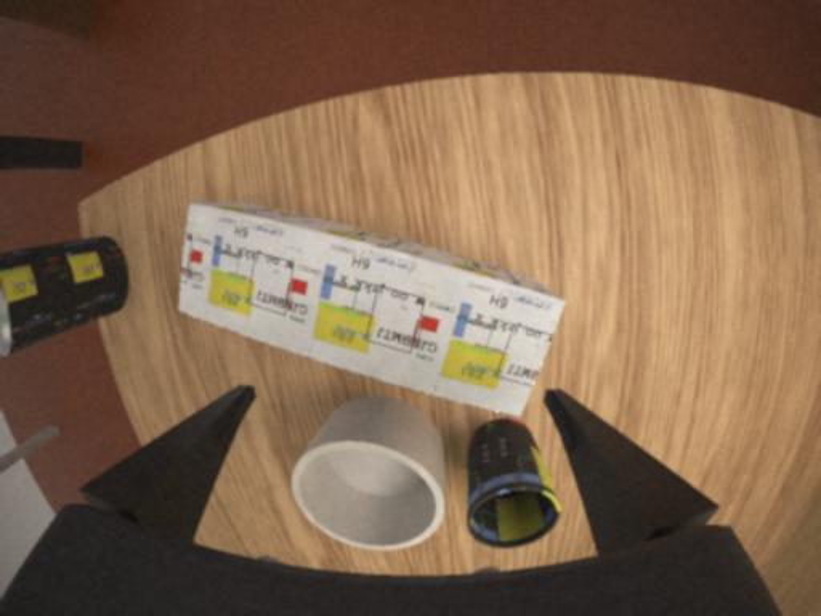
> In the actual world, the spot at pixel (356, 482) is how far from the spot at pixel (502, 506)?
Around 104 mm.
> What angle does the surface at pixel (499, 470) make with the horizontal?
Around 89°.
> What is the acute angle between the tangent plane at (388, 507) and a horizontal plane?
Around 87°.
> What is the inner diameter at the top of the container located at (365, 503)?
Around 80 mm.
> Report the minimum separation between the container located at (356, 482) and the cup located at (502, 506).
Around 12 mm.
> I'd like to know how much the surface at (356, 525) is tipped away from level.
Around 89°.
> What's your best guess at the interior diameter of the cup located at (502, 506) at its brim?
Around 46 mm.
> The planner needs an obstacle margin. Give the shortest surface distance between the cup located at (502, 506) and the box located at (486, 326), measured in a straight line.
Around 35 mm.
